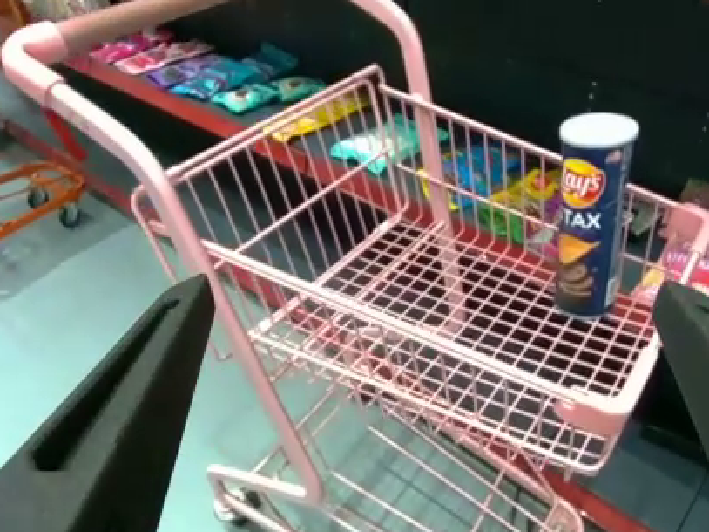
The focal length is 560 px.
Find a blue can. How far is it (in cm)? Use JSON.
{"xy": [591, 213], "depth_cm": 54.0}
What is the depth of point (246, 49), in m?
1.467
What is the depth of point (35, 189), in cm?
194.6
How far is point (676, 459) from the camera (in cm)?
106.9
